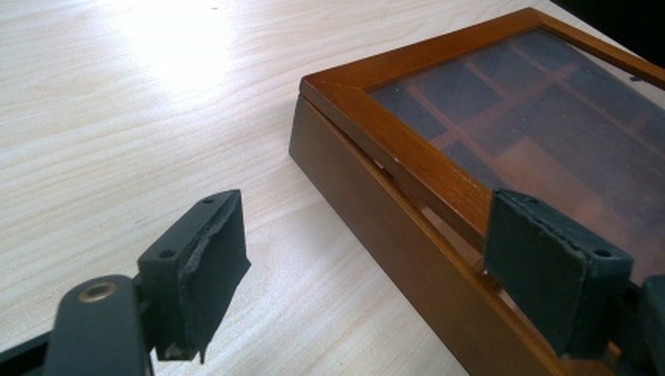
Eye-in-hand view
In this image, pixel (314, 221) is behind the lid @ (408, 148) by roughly 33 millimetres.
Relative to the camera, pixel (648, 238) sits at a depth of 183 millimetres.
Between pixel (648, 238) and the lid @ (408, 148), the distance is 143 millimetres.
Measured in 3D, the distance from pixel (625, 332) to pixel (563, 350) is 12 millimetres.
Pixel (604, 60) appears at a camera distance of 301 millimetres.
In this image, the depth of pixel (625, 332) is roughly 61 millimetres.
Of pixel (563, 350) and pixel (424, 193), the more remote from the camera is pixel (424, 193).
